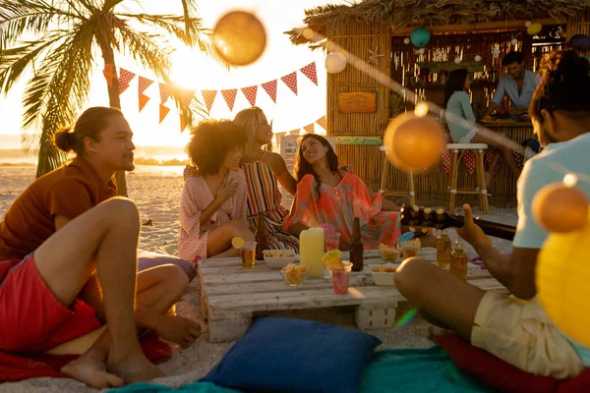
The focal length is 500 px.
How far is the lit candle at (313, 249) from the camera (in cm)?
285.9
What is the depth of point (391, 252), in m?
3.023
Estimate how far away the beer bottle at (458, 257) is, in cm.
274.4
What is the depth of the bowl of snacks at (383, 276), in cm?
271.5
